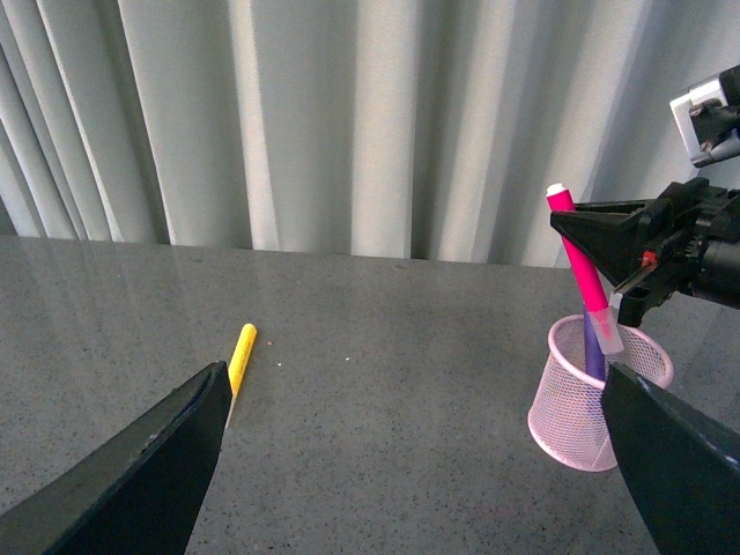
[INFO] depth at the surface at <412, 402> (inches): 16.9
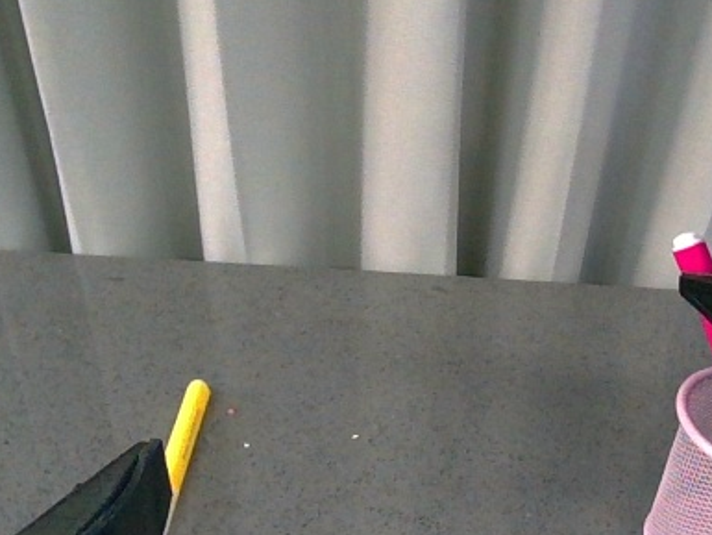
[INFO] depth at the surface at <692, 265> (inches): 12.2
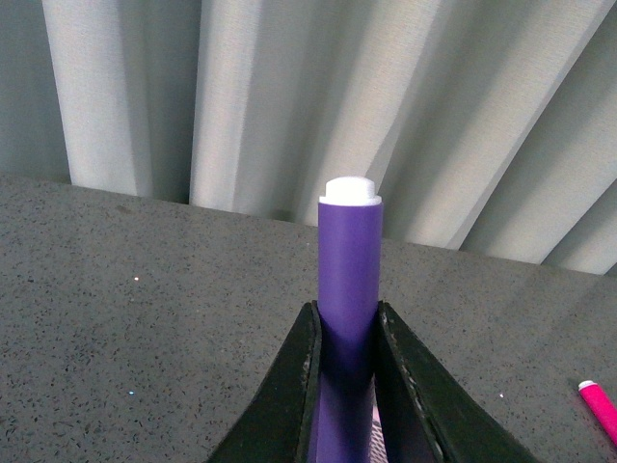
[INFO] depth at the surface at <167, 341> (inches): 10.6
